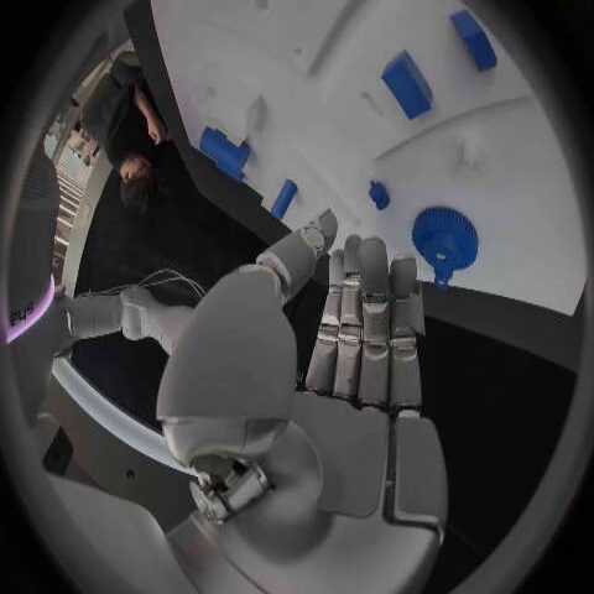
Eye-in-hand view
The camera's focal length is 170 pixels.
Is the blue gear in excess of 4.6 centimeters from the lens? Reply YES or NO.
YES
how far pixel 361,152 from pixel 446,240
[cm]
8.7 centimeters
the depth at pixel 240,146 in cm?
16.6 centimeters
